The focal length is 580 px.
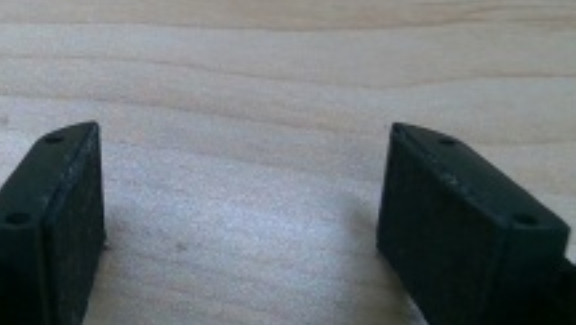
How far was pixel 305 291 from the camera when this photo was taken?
10.7cm

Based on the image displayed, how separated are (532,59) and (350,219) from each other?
0.199ft

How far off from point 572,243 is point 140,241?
8.2 cm

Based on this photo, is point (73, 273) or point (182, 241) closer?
point (73, 273)

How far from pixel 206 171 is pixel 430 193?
47 mm

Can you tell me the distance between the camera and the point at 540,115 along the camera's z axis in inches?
5.24

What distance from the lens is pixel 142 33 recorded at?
0.13 meters

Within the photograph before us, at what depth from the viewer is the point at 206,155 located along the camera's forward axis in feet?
0.38

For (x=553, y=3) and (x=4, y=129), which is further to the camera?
(x=553, y=3)

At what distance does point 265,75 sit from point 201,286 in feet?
0.16

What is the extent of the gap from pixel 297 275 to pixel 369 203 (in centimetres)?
2.1

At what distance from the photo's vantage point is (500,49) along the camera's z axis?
141mm

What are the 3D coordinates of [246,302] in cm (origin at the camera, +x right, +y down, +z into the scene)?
(-0.8, 2.5, 10.4)

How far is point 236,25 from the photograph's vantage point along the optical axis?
133 millimetres

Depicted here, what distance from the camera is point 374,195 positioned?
118 mm

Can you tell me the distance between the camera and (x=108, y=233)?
0.347 ft

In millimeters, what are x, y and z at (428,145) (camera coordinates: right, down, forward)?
(20, -3, 89)

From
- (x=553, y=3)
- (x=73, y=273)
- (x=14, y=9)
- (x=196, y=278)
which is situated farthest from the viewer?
(x=553, y=3)

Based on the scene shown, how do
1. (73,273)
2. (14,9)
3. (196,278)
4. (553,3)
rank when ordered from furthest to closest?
(553,3) → (14,9) → (196,278) → (73,273)

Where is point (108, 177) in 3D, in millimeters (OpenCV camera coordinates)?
(-36, 3, 111)

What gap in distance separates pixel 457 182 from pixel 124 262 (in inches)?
2.32

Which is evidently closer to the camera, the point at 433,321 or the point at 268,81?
the point at 433,321

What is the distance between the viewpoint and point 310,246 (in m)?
0.11
